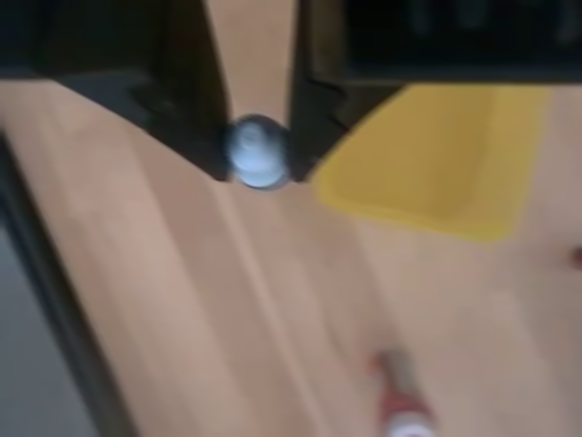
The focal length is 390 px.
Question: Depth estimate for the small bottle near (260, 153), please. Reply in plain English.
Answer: Looking through the camera, the small bottle near (260, 153) is about 9.2 centimetres away.

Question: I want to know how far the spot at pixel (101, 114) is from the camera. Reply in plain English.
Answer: Seen from the camera, the spot at pixel (101, 114) lies at a depth of 31.6 centimetres.

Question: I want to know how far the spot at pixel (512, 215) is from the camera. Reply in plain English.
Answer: The distance from the camera to the spot at pixel (512, 215) is 29.1 centimetres.

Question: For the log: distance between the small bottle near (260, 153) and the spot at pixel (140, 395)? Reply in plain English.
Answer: The distance from the small bottle near (260, 153) to the spot at pixel (140, 395) is 31.6 centimetres.

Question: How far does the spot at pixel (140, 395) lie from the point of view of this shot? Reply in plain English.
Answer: Measured from the camera, the spot at pixel (140, 395) is 33.3 centimetres away.

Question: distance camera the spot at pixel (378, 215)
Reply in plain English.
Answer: In camera coordinates, the spot at pixel (378, 215) has a depth of 30.2 centimetres.

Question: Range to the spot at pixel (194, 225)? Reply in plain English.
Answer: The distance from the camera to the spot at pixel (194, 225) comes out to 31.7 centimetres.

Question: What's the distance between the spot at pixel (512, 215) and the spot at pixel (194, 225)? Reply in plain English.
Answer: The 3D distance between the spot at pixel (512, 215) and the spot at pixel (194, 225) comes to 24.7 centimetres.

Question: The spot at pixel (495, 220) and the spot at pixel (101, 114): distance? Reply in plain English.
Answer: From the spot at pixel (495, 220) to the spot at pixel (101, 114) it is 32.0 centimetres.

